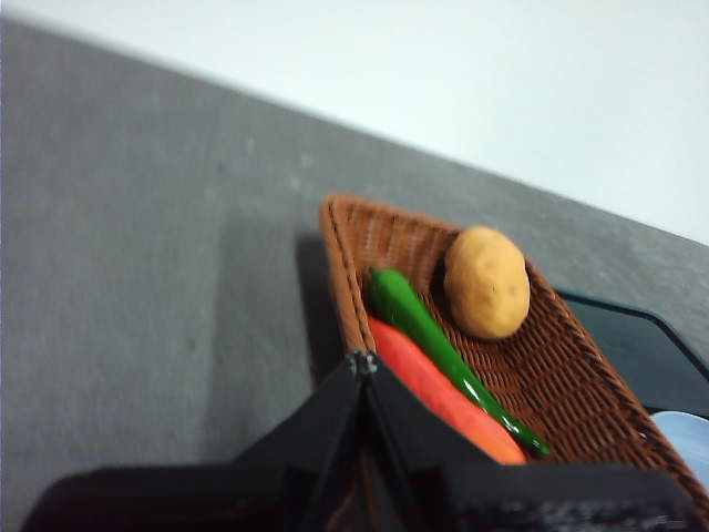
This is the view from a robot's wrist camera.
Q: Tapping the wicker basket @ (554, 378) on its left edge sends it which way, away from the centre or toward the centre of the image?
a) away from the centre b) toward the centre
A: a
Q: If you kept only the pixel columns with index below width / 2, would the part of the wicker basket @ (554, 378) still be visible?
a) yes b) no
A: b
